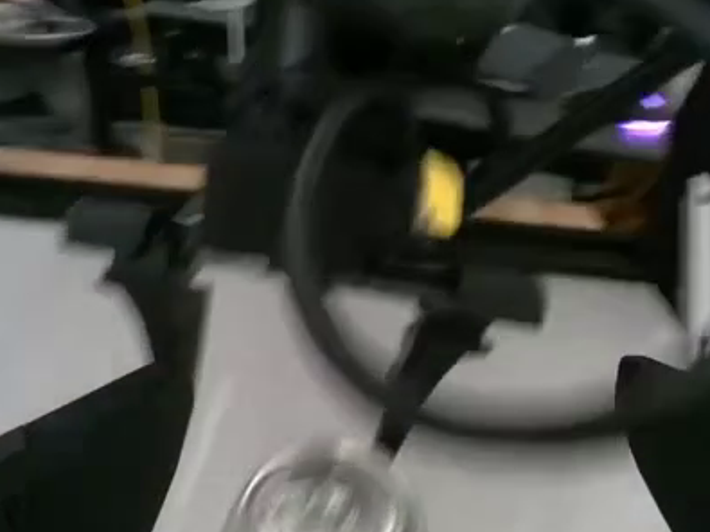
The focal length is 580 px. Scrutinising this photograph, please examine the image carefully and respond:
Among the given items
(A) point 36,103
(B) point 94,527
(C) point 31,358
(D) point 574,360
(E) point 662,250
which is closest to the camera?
(B) point 94,527

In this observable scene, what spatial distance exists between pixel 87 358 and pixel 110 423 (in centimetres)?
37.1

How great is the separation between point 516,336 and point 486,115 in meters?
0.406

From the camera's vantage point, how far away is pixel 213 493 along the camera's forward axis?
320 millimetres

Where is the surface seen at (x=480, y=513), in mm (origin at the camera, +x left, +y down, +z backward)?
(-70, 138, -322)

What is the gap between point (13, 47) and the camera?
1725 millimetres

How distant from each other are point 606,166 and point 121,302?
605mm

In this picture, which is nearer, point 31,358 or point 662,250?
point 31,358

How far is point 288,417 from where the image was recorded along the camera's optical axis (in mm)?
373

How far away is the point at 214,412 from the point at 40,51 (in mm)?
1771

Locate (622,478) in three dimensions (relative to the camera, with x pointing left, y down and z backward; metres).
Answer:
(-0.162, 0.129, -0.350)

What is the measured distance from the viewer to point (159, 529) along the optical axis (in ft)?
0.976

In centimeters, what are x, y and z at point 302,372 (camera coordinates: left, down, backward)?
(3.7, 7.6, -41.2)

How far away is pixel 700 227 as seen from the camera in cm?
49.1

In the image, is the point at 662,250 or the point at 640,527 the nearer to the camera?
the point at 640,527

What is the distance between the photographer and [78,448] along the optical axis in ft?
0.226

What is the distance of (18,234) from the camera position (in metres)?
0.552

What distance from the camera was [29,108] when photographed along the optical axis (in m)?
2.346

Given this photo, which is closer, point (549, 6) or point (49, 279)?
point (549, 6)

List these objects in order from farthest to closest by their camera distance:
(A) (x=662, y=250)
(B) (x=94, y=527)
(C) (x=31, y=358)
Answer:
(A) (x=662, y=250), (C) (x=31, y=358), (B) (x=94, y=527)

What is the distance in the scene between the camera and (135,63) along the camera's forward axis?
223.5 centimetres

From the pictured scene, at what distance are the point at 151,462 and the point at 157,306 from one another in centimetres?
13.7

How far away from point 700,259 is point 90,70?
84.88 inches
